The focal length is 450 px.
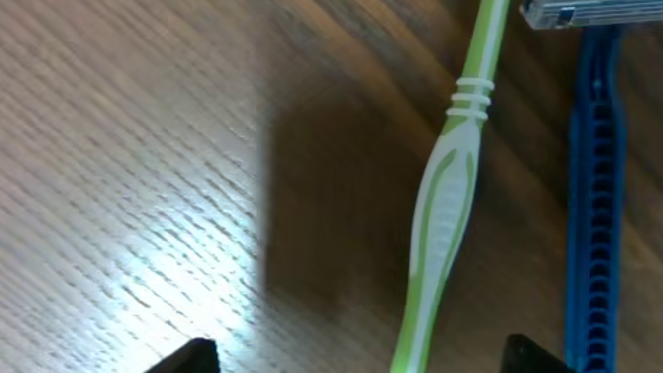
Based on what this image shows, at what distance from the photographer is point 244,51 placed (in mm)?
114

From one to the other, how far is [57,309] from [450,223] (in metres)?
0.11

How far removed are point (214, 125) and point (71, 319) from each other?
0.07m

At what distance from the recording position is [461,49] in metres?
0.11

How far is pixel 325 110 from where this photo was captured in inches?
4.57

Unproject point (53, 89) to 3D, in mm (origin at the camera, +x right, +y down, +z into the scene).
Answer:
(-70, -24, 116)

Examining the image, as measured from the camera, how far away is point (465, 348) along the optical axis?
12.6cm

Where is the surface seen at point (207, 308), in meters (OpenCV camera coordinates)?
(-0.034, 0.034, 0.125)

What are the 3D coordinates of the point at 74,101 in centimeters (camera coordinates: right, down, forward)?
(-6.5, -2.1, 11.7)

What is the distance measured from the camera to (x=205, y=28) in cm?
11.3

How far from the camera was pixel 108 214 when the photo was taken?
121 mm

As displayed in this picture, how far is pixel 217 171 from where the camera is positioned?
11.9cm

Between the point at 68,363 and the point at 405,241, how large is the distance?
0.333 ft

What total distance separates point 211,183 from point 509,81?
0.268 feet

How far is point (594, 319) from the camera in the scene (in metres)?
0.12

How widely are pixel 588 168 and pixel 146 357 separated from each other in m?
0.13

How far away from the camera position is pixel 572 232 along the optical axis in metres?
0.12

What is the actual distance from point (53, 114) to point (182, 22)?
1.60 inches
